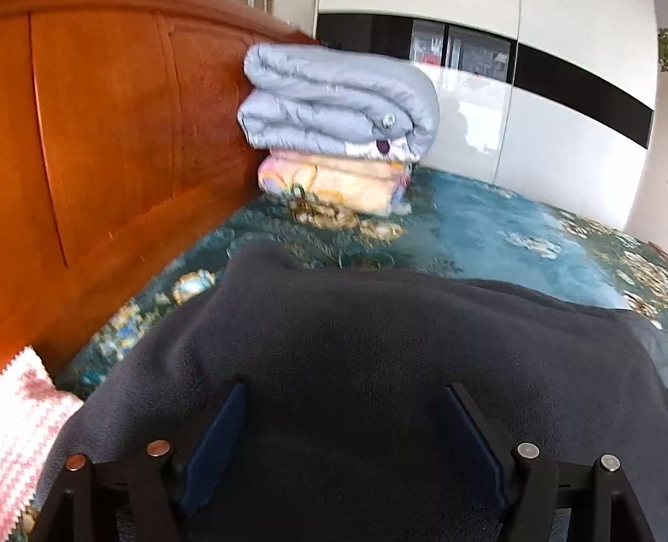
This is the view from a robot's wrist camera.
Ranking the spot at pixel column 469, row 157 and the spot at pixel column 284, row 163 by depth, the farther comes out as the spot at pixel column 469, row 157.
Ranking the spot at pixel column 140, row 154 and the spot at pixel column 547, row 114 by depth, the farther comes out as the spot at pixel column 547, row 114.
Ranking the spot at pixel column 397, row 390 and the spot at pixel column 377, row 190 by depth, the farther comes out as the spot at pixel column 377, row 190.
